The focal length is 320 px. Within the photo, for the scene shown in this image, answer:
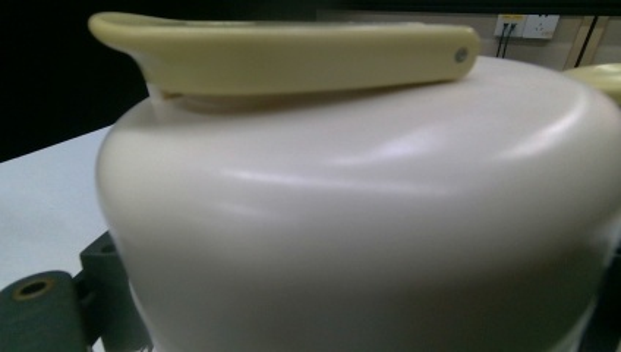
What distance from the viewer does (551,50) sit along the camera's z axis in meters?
1.06

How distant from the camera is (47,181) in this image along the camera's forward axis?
11.75 inches

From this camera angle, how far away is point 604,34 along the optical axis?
0.97 metres

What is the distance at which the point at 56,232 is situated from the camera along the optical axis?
0.769 feet

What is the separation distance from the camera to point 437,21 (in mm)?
1157

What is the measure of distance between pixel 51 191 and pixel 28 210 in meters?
0.03

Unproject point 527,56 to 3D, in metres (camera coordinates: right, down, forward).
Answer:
(0.764, -0.420, 1.100)

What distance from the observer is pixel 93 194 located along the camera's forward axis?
10.80 inches

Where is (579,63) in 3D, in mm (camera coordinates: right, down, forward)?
(884, -370, 1033)

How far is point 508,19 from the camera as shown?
3.490 feet

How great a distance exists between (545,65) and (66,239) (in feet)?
4.51

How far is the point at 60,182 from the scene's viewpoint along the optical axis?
294 mm

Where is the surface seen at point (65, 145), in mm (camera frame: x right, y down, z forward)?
(-280, -35, 361)

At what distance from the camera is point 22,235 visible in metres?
0.23
